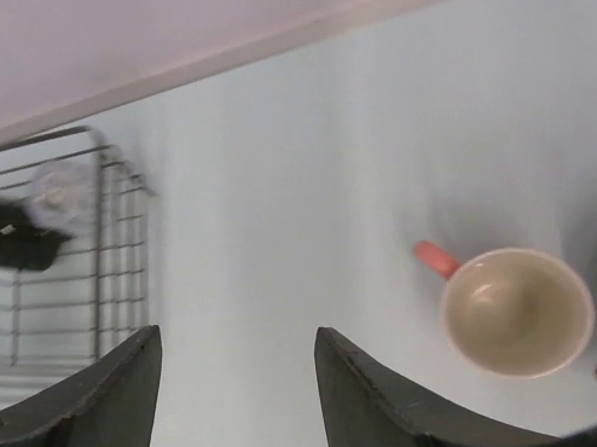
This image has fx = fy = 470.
**fingertips—the cup seen at (516, 309) distance?**
0.308 m.

